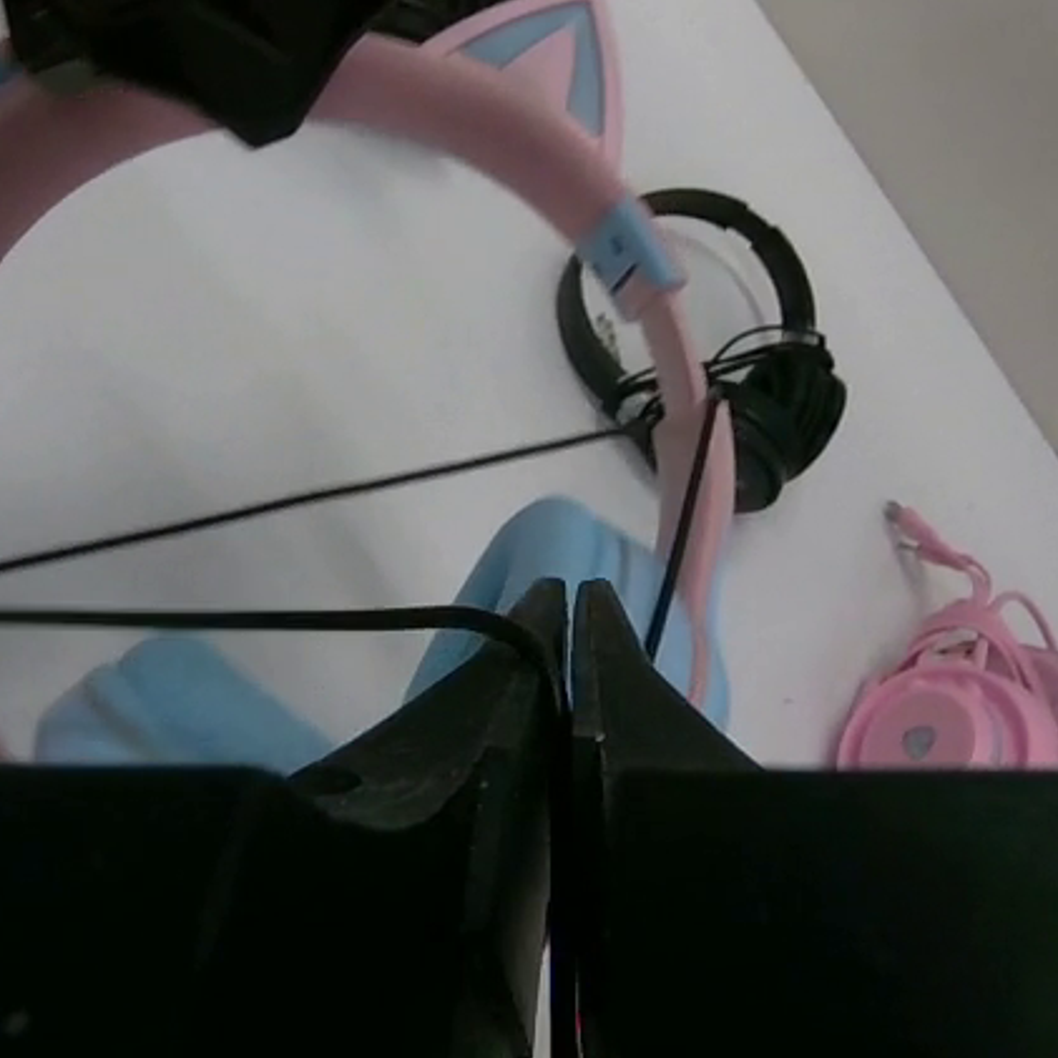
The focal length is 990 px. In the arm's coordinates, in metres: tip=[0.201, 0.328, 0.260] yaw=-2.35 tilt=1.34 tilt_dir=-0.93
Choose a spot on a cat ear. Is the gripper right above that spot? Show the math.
Cat ear: at (549, 41)
Where the gripper would land: (214, 775)
Offset right in the image ≈ 0.006 m
Offset up in the image ≈ 0.144 m
Image right, in the arm's axes = (cos(yaw), sin(yaw)) = (cos(-2.35), sin(-2.35)) = (-0.703, -0.711)
Image up, in the arm's axes = (-sin(yaw), cos(yaw)) = (0.711, -0.703)
Move = offset right * image right + offset up * image up = 0.006 * (-0.703, -0.711) + 0.144 * (0.711, -0.703) = (0.098, -0.105) m
Goal = tip + move = (0.201, 0.328) + (0.098, -0.105) = (0.299, 0.223) m
Distance to move = sqrt(0.098^2 + (-0.105)^2) = 0.144 m
Lined up (within 0.02 m)? 0.144 >= 0.02, so no
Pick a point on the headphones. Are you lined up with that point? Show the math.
Headphones: at (790, 398)
Where the gripper would land: (214, 775)
Offset right in the image ≈ 0.230 m
Offset up in the image ≈ 0.190 m
Image right, in the arm's axes = (cos(yaw), sin(yaw)) = (cos(-2.35), sin(-2.35)) = (-0.703, -0.711)
Image up, in the arm's axes = (-sin(yaw), cos(yaw)) = (0.711, -0.703)
Move = offset right * image right + offset up * image up = 0.230 * (-0.703, -0.711) + 0.190 * (0.711, -0.703) = (-0.027, -0.297) m
Goal = tip + move = (0.201, 0.328) + (-0.027, -0.297) = (0.174, 0.031) m
Distance to move = sqrt((-0.027)^2 + (-0.297)^2) = 0.298 m
Lined up (within 0.02 m)? 0.298 >= 0.02, so no
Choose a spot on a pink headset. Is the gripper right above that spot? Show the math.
Pink headset: at (973, 699)
Where the gripper would land: (214, 775)
Offset right in the image ≈ 0.311 m
Offset up in the image ≈ 0.049 m
Image right, in the arm's axes = (cos(yaw), sin(yaw)) = (cos(-2.35), sin(-2.35)) = (-0.703, -0.711)
Image up, in the arm's axes = (-sin(yaw), cos(yaw)) = (0.711, -0.703)
Move = offset right * image right + offset up * image up = 0.311 * (-0.703, -0.711) + 0.049 * (0.711, -0.703) = (-0.184, -0.256) m
Goal = tip + move = (0.201, 0.328) + (-0.184, -0.256) = (0.017, 0.072) m
Distance to move = sqrt((-0.184)^2 + (-0.256)^2) = 0.315 m
Lined up (within 0.02 m)? 0.315 >= 0.02, so no
